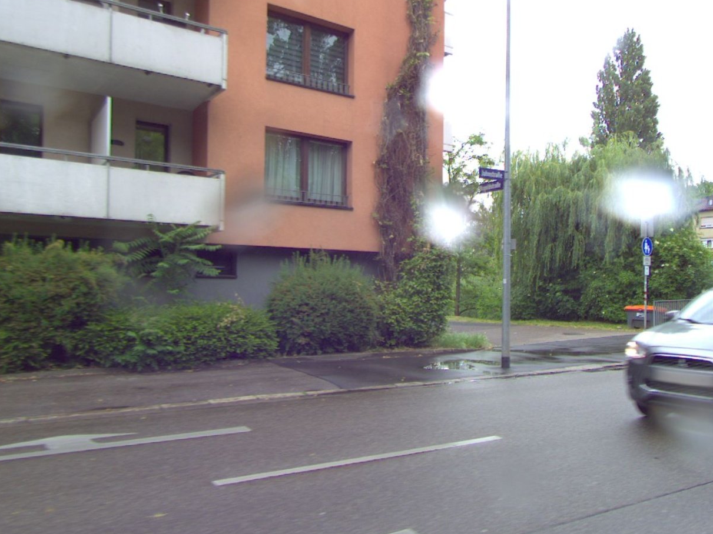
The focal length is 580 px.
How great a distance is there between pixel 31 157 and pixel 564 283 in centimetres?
2120

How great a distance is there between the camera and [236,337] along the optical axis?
10903 mm

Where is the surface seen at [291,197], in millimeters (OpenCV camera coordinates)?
(-1551, -1600, 13896)

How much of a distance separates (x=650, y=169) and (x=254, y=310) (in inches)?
703

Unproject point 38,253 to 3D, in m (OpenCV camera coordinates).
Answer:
(-5.08, -0.21, 9.25)

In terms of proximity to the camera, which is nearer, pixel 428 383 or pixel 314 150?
pixel 428 383

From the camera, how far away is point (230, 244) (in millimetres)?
13365

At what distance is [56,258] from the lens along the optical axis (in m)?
9.40

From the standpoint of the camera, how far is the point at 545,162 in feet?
84.4

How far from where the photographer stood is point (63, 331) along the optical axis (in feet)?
31.1

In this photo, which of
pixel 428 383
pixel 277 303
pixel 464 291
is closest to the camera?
pixel 277 303

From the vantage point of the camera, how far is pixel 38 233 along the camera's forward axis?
11070 mm

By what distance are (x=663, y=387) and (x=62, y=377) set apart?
8.55 metres

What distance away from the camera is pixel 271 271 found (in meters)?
12.3

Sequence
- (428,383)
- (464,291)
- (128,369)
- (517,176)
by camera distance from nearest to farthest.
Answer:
(128,369) < (428,383) < (517,176) < (464,291)

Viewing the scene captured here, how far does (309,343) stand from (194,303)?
2.47m

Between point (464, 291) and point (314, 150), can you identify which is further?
point (464, 291)

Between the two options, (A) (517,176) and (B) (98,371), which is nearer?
(B) (98,371)

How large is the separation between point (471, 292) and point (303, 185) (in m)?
21.5

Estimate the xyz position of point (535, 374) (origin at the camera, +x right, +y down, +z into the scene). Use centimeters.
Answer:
(310, 178, 1003)

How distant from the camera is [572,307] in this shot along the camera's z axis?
82.4 ft

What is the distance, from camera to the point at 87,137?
39.8ft

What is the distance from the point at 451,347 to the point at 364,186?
4474 mm
